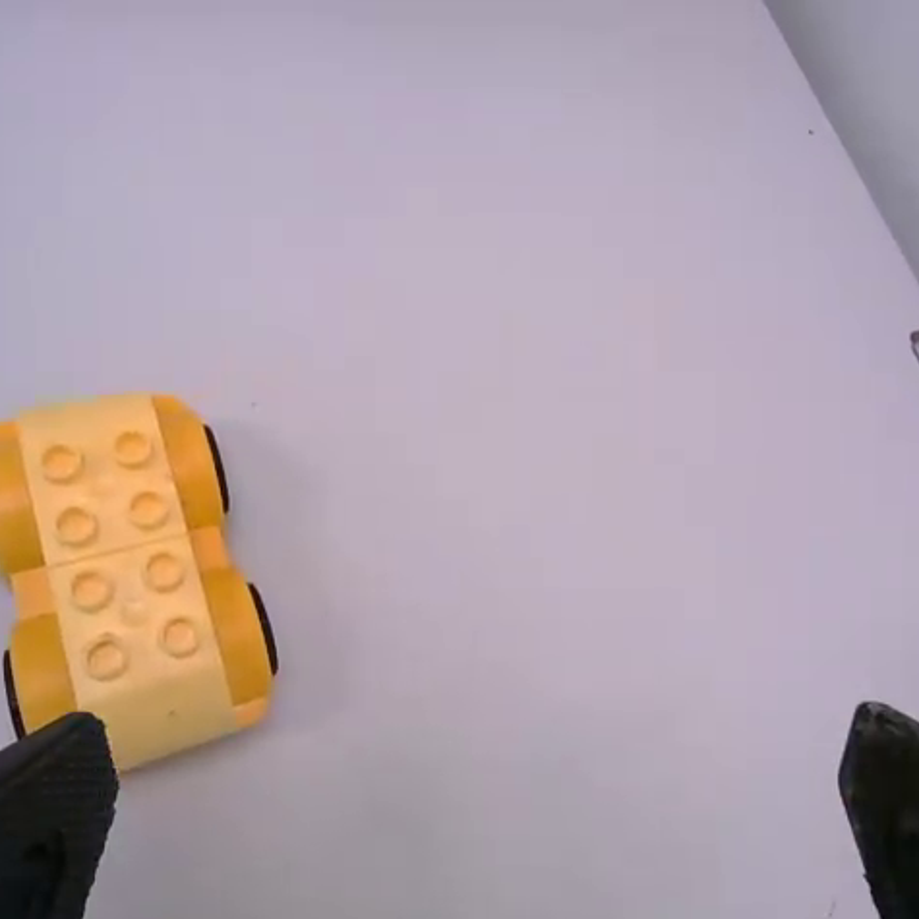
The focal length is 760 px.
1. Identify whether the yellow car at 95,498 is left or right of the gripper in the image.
Left.
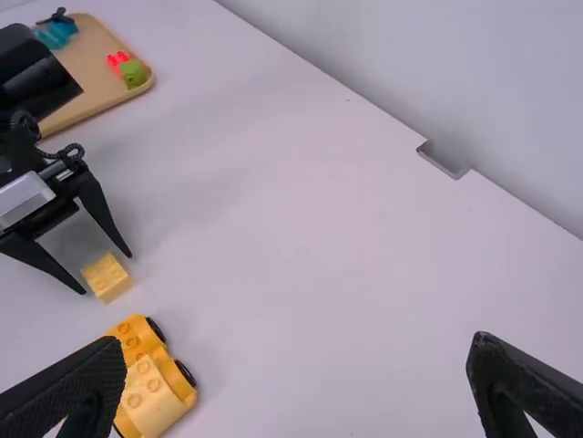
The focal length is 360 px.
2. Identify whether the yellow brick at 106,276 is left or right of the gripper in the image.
Left.
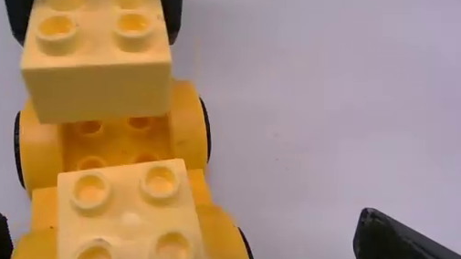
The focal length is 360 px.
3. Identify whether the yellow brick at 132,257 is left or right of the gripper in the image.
Left.
